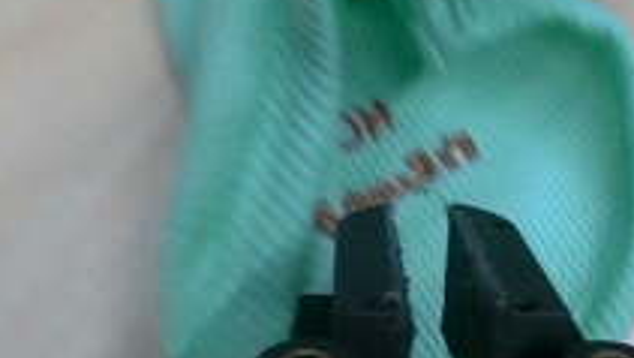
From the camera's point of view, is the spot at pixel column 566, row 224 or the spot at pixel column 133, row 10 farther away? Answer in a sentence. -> My answer is the spot at pixel column 133, row 10.
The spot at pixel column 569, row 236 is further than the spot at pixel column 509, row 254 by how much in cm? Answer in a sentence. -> My estimate is 3.3 centimeters.
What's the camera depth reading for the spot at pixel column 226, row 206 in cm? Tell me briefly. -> Close to 11.4 centimeters.
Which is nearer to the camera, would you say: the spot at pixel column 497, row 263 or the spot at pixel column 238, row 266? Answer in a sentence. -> I'd say the spot at pixel column 497, row 263.
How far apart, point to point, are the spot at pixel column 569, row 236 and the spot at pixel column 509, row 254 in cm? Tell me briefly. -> Roughly 3.9 centimeters.
